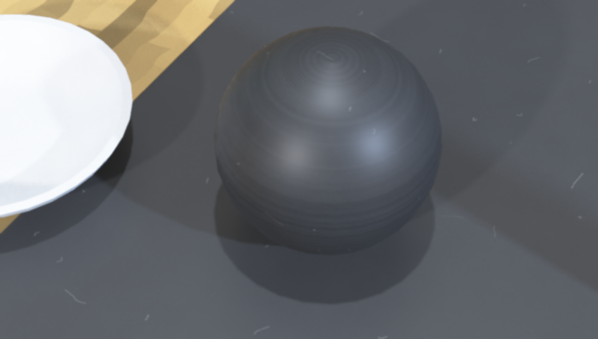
depth from camera for point [192, 46]
[A] 23.3cm
[B] 37.9cm
B
Which object lies further away from the lens, point [62, 143] or point [239, 205]?
[A] point [239, 205]
[B] point [62, 143]
B
Please give distance of point [53, 280] from point [171, 323].
[A] 3.9cm
[B] 2.1cm
A
